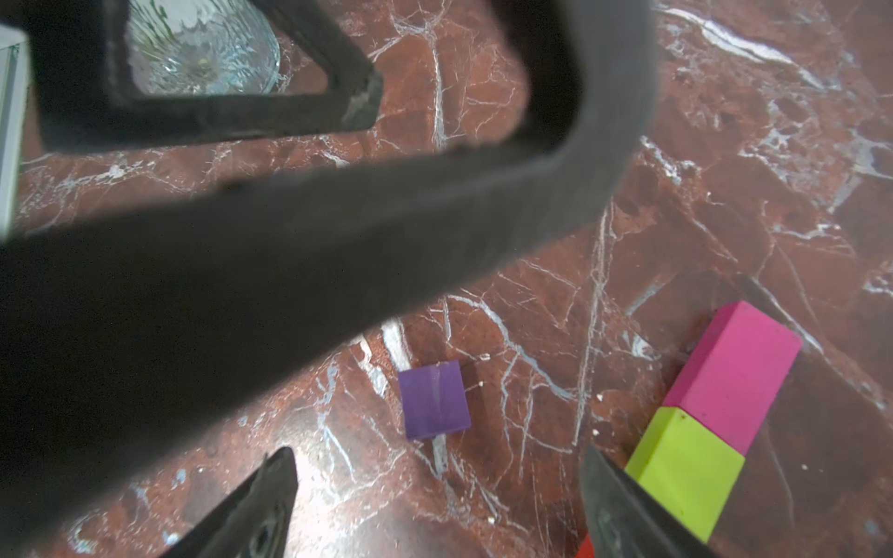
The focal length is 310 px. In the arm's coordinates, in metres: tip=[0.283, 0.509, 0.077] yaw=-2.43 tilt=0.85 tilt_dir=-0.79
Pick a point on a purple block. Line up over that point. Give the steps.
Purple block: at (432, 390)
Where the gripper would land: (448, 443)
Offset right in the image ~ -0.007 m
Offset up in the image ~ 0.021 m
Image right, in the arm's axes = (cos(yaw), sin(yaw)) = (cos(-2.43), sin(-2.43)) = (-0.757, -0.653)
Image up, in the arm's axes = (-sin(yaw), cos(yaw)) = (0.653, -0.757)
Move = offset right * image right + offset up * image up = -0.007 * (-0.757, -0.653) + 0.021 * (0.653, -0.757) = (0.019, -0.011) m
Goal = tip + move = (0.283, 0.509) + (0.019, -0.011) = (0.302, 0.498) m
Length of the move = sqrt(0.019**2 + (-0.011)**2) = 0.022 m
Lined up before moving (within 0.02 m)? 0.022 >= 0.02, so no
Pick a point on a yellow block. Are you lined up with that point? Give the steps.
Yellow block: at (683, 463)
Where the gripper would land: (448, 443)
Offset right in the image ~ 0.099 m
Offset up in the image ~ -0.005 m
Image right, in the arm's axes = (cos(yaw), sin(yaw)) = (cos(-2.43), sin(-2.43)) = (-0.757, -0.653)
Image up, in the arm's axes = (-sin(yaw), cos(yaw)) = (0.653, -0.757)
Move = offset right * image right + offset up * image up = 0.099 * (-0.757, -0.653) + (-0.005) * (0.653, -0.757) = (-0.078, -0.061) m
Goal = tip + move = (0.283, 0.509) + (-0.078, -0.061) = (0.205, 0.448) m
Length of the move = sqrt((-0.078)**2 + (-0.061)**2) = 0.099 m
Lined up (within 0.02 m)? 0.099 >= 0.02, so no
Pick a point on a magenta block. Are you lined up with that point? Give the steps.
Magenta block: at (736, 368)
Where the gripper would land: (448, 443)
Offset right in the image ~ 0.130 m
Offset up in the image ~ 0.031 m
Image right, in the arm's axes = (cos(yaw), sin(yaw)) = (cos(-2.43), sin(-2.43)) = (-0.757, -0.653)
Image up, in the arm's axes = (-sin(yaw), cos(yaw)) = (0.653, -0.757)
Move = offset right * image right + offset up * image up = 0.130 * (-0.757, -0.653) + 0.031 * (0.653, -0.757) = (-0.078, -0.108) m
Goal = tip + move = (0.283, 0.509) + (-0.078, -0.108) = (0.205, 0.401) m
Length of the move = sqrt((-0.078)**2 + (-0.108)**2) = 0.133 m
Lined up (within 0.02 m)? 0.133 >= 0.02, so no
